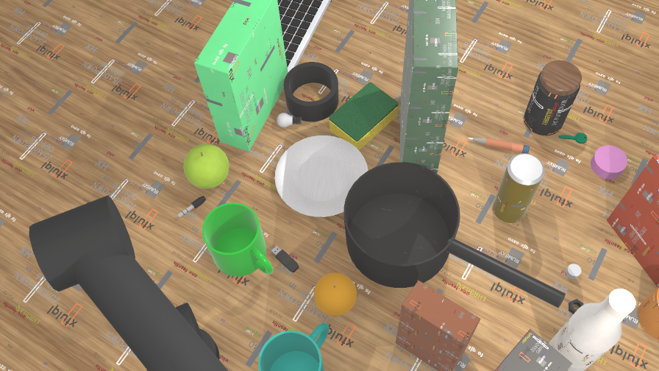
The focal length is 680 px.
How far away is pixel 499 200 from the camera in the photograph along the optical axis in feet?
3.469

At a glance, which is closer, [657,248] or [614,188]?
[657,248]

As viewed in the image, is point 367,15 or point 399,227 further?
point 367,15

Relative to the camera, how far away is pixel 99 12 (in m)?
1.341

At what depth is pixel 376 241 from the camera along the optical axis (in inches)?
42.51

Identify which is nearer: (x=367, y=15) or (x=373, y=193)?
(x=373, y=193)

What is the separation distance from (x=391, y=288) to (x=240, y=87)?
1.260ft

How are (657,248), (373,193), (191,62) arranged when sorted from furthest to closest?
(191,62), (373,193), (657,248)

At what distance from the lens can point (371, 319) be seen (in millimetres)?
1024

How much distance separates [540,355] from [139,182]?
0.728 m

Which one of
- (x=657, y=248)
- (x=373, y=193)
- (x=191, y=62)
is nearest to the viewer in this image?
(x=657, y=248)

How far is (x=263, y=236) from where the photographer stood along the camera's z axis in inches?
43.15

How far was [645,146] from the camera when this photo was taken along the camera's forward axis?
1149 millimetres

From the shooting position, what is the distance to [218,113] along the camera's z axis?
3.608 feet

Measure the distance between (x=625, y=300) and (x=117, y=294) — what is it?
565mm

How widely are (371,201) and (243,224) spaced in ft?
0.692

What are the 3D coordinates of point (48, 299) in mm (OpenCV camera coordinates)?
(-434, 176, 1059)

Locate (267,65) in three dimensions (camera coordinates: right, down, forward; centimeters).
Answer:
(-10.2, -19.7, 112.1)

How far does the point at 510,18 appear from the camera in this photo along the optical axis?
4.249 feet

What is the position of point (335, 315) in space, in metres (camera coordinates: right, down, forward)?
(0.008, 0.190, 1.002)

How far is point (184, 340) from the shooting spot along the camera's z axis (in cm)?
53.6

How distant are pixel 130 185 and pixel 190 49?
0.982ft

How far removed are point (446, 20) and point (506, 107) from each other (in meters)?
0.367
